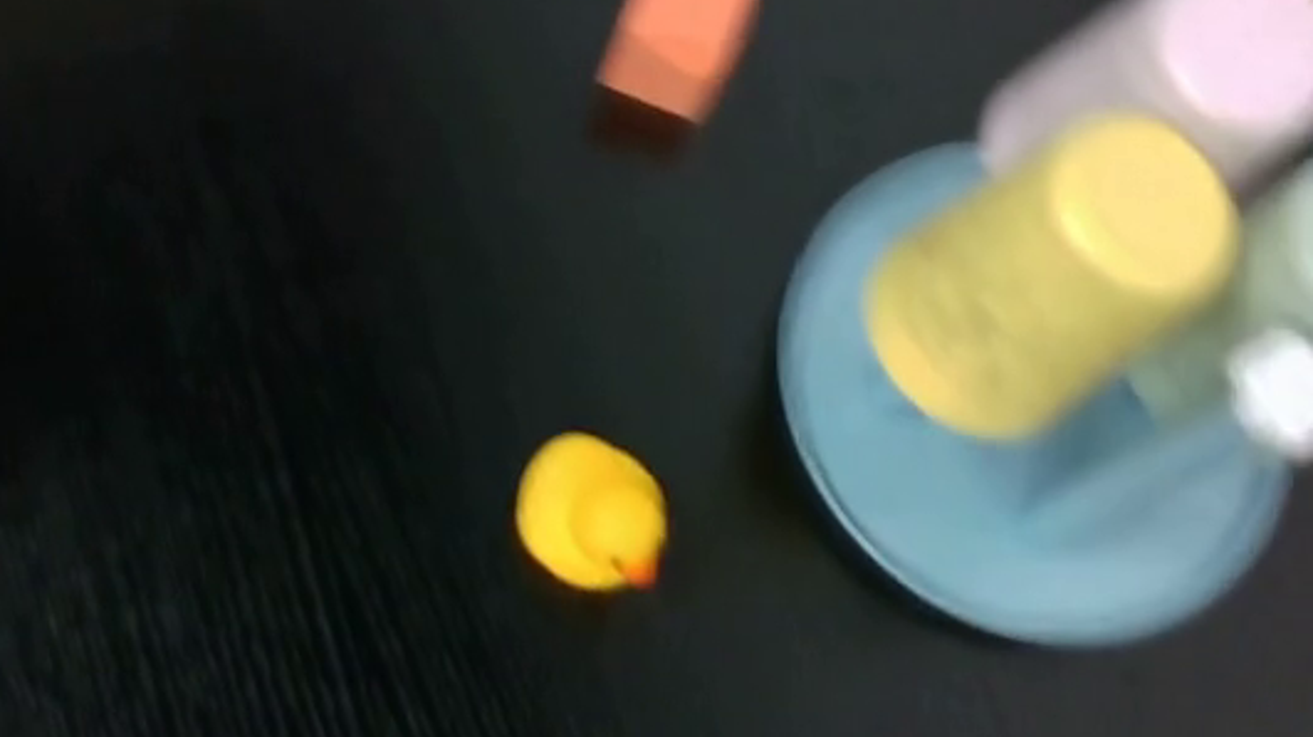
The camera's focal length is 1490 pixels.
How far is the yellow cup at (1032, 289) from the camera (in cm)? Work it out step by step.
Actual size ~ 11.2 cm
Opposite edges: (901, 388), (1205, 160)
Apparent size = sqrt((1205 - 901)**2 + (388 - 160)**2) = 380 px
Distance = focal length * actual size / apparent size = 1490 * 11.2 / 380 = 43.9 cm
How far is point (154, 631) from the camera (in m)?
0.500
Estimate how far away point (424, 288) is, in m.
0.553
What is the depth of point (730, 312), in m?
0.571
